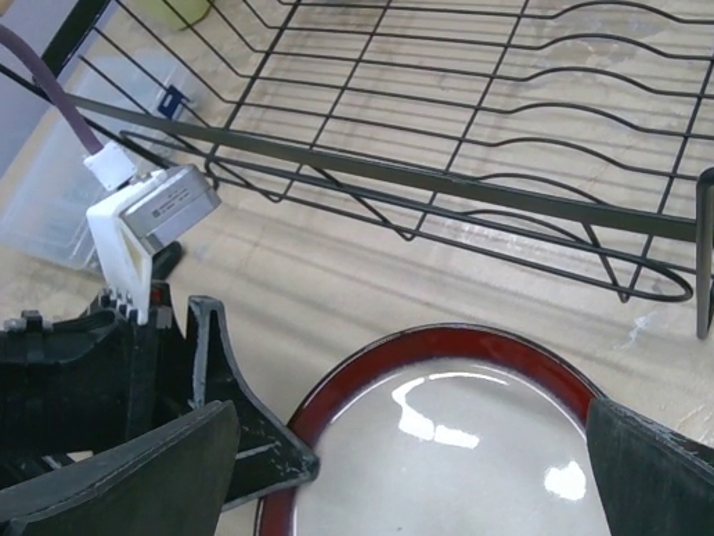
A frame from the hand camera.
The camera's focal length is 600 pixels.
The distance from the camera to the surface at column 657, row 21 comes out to 37.1 centimeters.
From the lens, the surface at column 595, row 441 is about 13.3 centimeters away.
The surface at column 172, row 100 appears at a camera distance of 53.8 centimeters.
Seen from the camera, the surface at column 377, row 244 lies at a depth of 41.3 centimeters.
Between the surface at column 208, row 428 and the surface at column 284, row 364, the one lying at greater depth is the surface at column 284, row 364.
